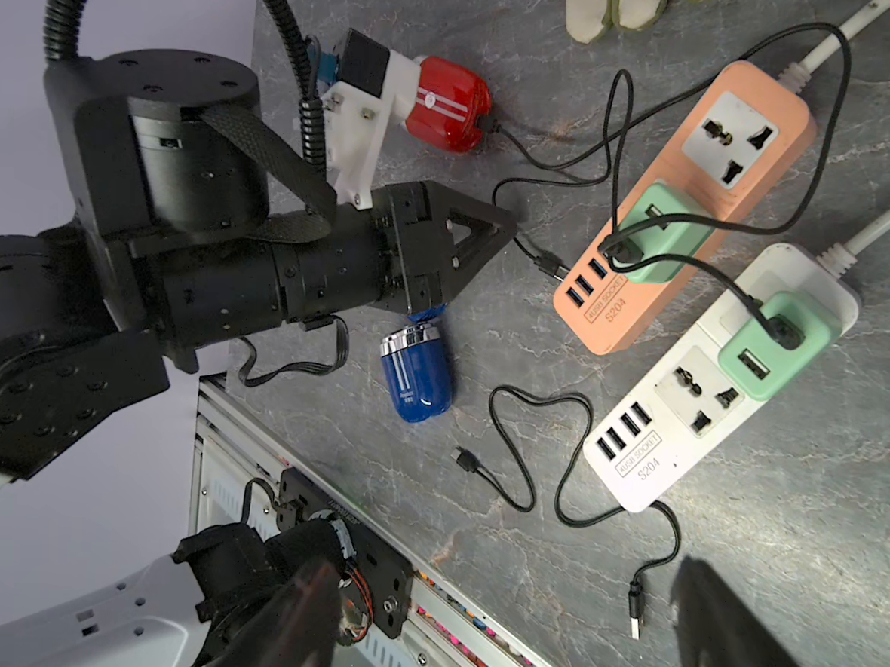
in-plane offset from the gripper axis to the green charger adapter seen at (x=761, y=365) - Right by 105 millimeters, then down by 26 millimeters.
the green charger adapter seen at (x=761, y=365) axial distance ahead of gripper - 114 millimeters.
